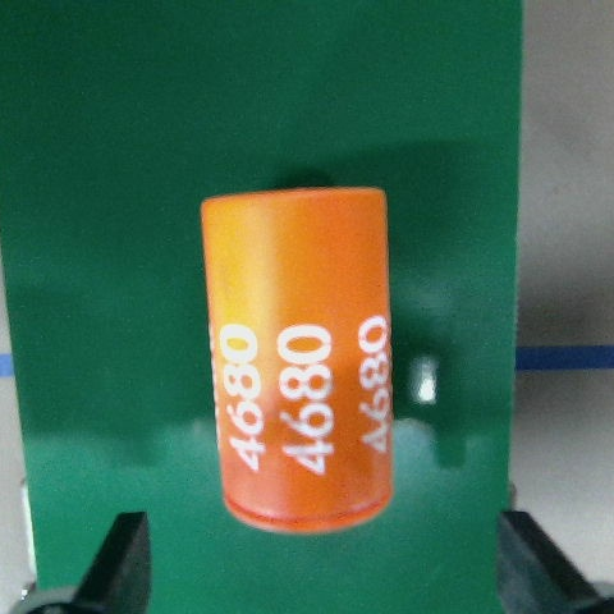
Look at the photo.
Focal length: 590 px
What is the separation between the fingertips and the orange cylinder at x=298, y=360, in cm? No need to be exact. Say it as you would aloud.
Five centimetres.
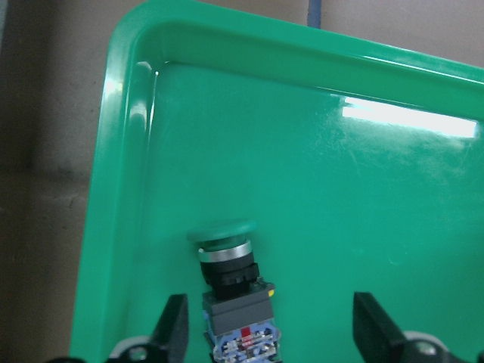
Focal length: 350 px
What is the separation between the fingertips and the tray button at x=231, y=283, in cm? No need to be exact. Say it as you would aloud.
Three centimetres.
